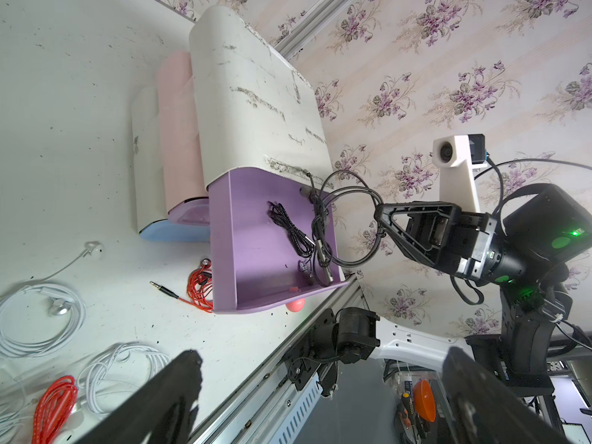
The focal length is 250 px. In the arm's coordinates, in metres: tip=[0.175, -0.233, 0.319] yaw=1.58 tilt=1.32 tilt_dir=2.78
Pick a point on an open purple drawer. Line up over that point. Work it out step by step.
Open purple drawer: at (264, 246)
Where the gripper would land: (64, 399)
Gap right in the image ≈ 0.094 m
Gap up in the image ≈ 0.153 m
Image right, in the arm's axes = (cos(yaw), sin(yaw)) = (cos(1.58), sin(1.58)) = (-0.009, 1.000)
Image up, in the arm's axes = (-sin(yaw), cos(yaw)) = (-1.000, -0.009)
Move = gap right * image right + gap up * image up = 0.094 * (-0.009, 1.000) + 0.153 * (-1.000, -0.009) = (-0.154, 0.093) m
Target = tip + move = (0.175, -0.233) + (-0.154, 0.093) = (0.021, -0.140) m
Distance to move = sqrt((-0.154)^2 + 0.093^2) = 0.180 m
Lined up already (within 0.02 m)? 0.180 >= 0.02, so no
